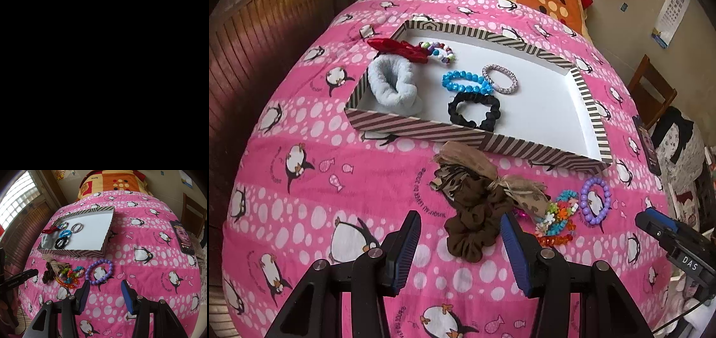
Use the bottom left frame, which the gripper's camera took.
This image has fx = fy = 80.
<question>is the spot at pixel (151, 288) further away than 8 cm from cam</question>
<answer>yep</answer>
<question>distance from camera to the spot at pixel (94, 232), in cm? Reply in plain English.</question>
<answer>From the lens, the spot at pixel (94, 232) is about 26.4 cm away.</answer>
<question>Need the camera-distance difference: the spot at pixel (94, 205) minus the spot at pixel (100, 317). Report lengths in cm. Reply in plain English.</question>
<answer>In this image, the spot at pixel (94, 205) is behind the spot at pixel (100, 317) by roughly 21.4 cm.</answer>
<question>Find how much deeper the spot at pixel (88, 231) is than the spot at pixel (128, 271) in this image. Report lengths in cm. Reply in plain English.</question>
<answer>Relative to the spot at pixel (128, 271), the spot at pixel (88, 231) is further back by 9.4 cm.</answer>
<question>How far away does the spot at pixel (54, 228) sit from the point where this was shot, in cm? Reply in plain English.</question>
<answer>The camera sees the spot at pixel (54, 228) at a depth of 31.6 cm.</answer>
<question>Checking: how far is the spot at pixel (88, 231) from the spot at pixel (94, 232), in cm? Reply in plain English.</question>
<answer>Taking depth into account, the spot at pixel (88, 231) and the spot at pixel (94, 232) are 2.9 cm apart.</answer>
